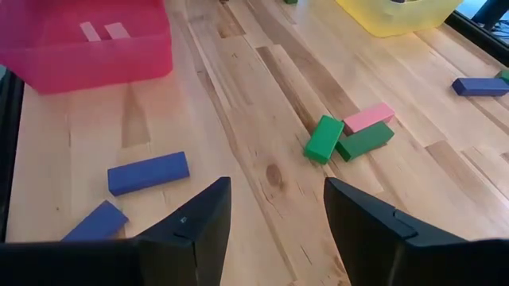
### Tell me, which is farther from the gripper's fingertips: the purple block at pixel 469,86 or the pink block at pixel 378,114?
The purple block

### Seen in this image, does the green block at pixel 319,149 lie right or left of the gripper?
Right

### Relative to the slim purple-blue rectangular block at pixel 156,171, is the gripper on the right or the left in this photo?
Right

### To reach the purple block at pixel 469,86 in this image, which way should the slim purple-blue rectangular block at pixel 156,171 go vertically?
Up

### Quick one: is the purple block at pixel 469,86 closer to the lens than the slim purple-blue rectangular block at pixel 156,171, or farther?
Farther

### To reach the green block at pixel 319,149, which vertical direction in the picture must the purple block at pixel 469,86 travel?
Down

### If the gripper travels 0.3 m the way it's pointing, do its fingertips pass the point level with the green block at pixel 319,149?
Yes

